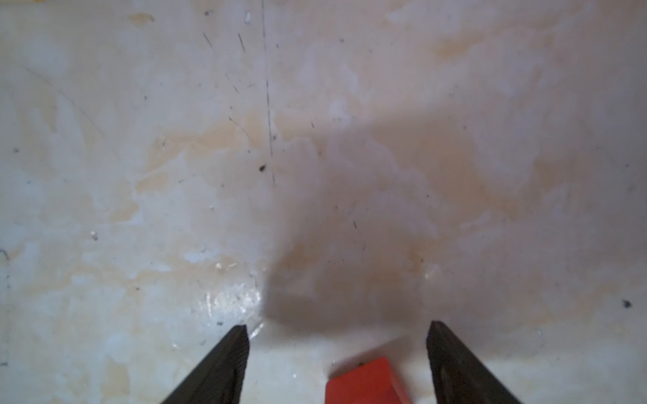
### So how far away from us is the spot at (x=601, y=330) in this picture? (in cm) No need to be exact.
Estimated at 10 cm.

### How far do you reckon the small red block located at (x=368, y=393) is from the spot at (x=195, y=168)? (in cm) No need to be exact.
Best guess: 11 cm.

### Camera distance of the small red block located at (x=368, y=393)? (in cm) No need to be exact.
Depth: 10 cm.

### What's the camera depth reading for the spot at (x=228, y=282)? (in cm) No need to be exact.
Looks like 11 cm.

### Are the camera and the spot at (x=345, y=307) separated by more than 5 cm? Answer yes or no.
Yes

### From this vantage point, how far off is the spot at (x=183, y=284)? (in cm) No need to be exact.
The camera is 11 cm from the spot at (x=183, y=284).

### Give me the depth of the spot at (x=268, y=200). (in cm) No need to be exact.
Depth: 10 cm.

